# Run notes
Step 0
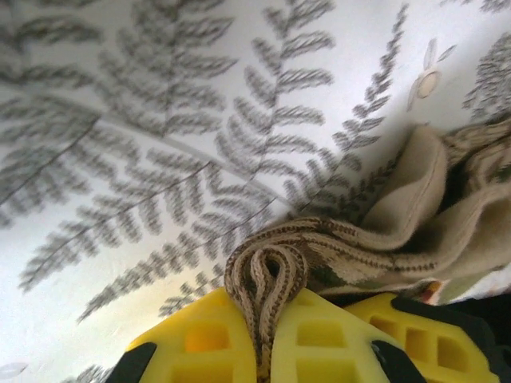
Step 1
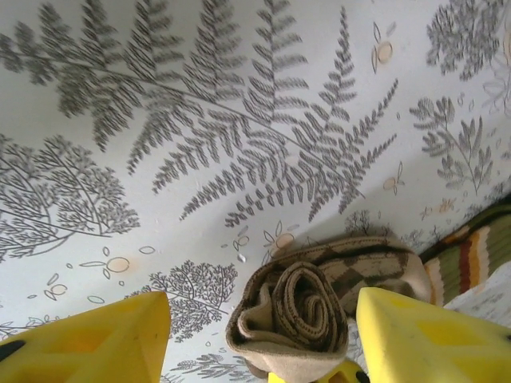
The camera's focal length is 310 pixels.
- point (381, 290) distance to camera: 0.088 m
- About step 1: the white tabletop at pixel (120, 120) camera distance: 0.104 m
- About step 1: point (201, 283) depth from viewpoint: 0.161 m
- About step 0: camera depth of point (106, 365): 0.094 m
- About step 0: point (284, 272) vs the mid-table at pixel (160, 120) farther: point (284, 272)
